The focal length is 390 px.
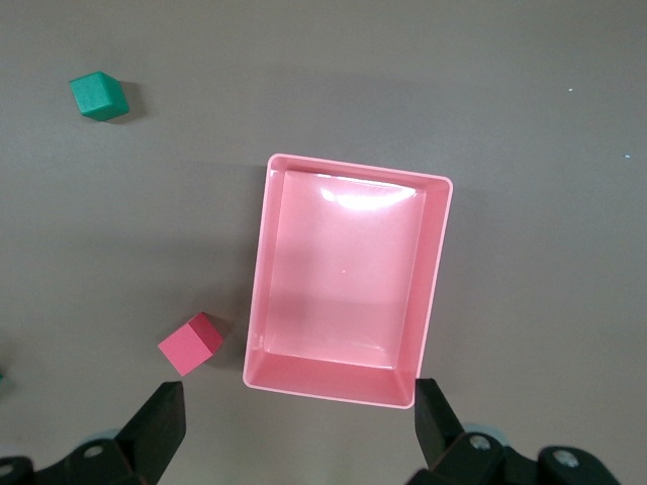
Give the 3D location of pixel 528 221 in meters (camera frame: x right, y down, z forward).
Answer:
(0.309, -0.034, 0.595)

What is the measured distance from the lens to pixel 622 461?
2.098 feet

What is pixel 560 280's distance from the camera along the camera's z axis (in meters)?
0.605

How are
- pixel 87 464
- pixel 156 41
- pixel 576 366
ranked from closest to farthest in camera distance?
1. pixel 87 464
2. pixel 156 41
3. pixel 576 366

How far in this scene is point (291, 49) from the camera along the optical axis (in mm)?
573

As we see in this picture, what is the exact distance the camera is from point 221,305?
0.626 metres

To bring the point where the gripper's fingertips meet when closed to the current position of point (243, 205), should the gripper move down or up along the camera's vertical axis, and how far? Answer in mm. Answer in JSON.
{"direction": "up", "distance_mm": 119}

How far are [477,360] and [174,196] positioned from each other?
0.545 meters

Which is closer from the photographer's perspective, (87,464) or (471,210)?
(87,464)

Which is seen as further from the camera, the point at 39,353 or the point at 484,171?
the point at 39,353

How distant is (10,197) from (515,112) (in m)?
0.789

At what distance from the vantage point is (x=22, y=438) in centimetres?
66.5

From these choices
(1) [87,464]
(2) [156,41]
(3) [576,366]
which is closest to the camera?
(1) [87,464]

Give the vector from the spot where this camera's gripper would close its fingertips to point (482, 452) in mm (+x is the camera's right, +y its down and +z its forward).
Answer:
(51, -6, -64)

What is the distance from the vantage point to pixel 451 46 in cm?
56.6

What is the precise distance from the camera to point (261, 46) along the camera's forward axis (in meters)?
0.573

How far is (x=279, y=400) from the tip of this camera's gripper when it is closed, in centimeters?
52.3

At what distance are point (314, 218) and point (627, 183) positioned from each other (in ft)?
1.554

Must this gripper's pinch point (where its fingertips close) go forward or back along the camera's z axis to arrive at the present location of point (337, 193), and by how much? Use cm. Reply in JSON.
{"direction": "forward", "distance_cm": 43.3}

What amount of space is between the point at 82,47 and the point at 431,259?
600mm

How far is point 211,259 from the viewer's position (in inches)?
24.28

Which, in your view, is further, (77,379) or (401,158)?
(77,379)

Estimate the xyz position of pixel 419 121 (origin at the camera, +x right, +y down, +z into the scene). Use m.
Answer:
(0.139, -0.182, 0.581)

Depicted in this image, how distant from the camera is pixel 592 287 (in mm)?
604

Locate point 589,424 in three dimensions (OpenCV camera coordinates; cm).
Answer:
(43.1, 29.6, 63.3)

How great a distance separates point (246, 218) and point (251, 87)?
19.7 cm

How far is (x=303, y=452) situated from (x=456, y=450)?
0.629m
